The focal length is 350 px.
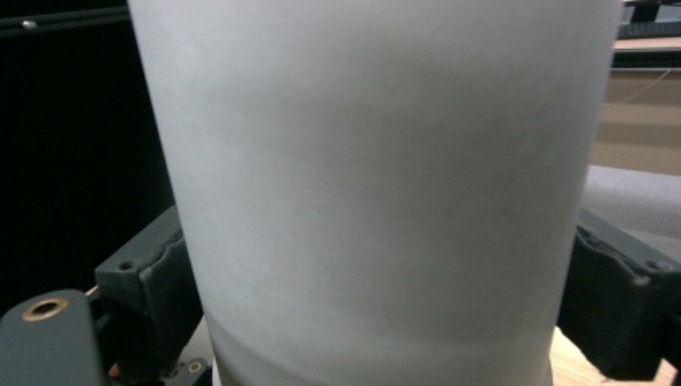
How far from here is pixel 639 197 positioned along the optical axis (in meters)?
1.671

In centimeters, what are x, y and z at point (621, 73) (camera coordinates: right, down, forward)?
(91.0, -38.6, 113.5)

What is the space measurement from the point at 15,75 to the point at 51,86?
0.238 feet

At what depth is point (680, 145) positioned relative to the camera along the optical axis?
1.147 meters

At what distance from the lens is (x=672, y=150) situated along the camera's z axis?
116.3 cm

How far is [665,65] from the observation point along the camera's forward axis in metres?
0.801

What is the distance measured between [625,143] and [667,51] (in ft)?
1.711

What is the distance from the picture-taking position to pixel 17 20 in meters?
0.858

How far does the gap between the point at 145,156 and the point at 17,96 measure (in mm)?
371

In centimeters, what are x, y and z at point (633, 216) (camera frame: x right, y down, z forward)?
(130.1, 10.5, 155.7)

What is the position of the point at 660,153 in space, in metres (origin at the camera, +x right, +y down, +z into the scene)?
(1.079, -0.134, 1.183)

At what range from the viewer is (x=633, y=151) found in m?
1.218

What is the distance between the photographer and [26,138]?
0.929 m

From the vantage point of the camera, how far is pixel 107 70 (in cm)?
105.1

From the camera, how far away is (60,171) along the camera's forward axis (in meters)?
1.006

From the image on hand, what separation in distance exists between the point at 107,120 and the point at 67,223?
332 mm
